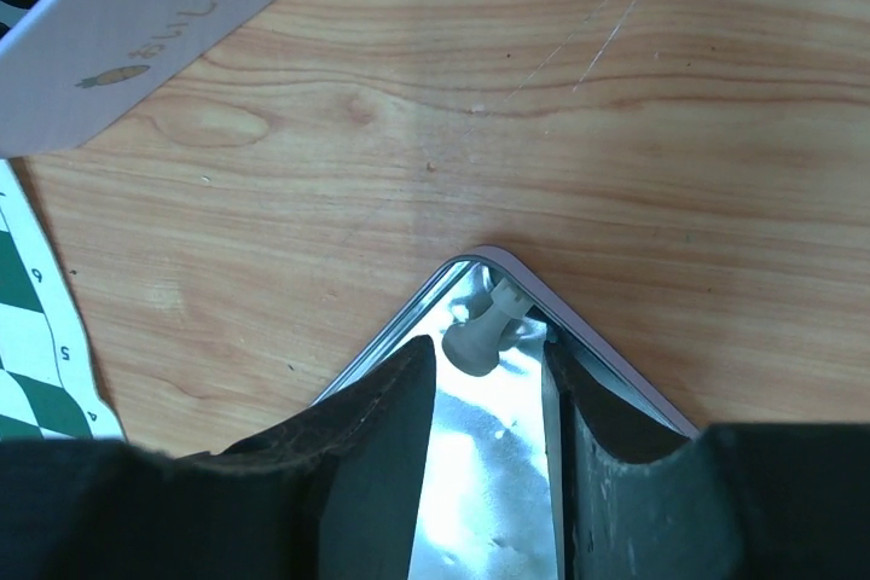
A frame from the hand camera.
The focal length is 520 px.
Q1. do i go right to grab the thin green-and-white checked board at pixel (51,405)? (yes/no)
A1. No.

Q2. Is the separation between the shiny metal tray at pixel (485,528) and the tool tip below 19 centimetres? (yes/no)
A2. Yes.

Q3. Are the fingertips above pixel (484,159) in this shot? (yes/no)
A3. No.

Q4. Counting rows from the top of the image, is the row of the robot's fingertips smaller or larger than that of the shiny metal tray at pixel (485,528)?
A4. Smaller.

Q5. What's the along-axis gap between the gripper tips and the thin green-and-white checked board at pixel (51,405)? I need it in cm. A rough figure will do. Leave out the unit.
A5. 3

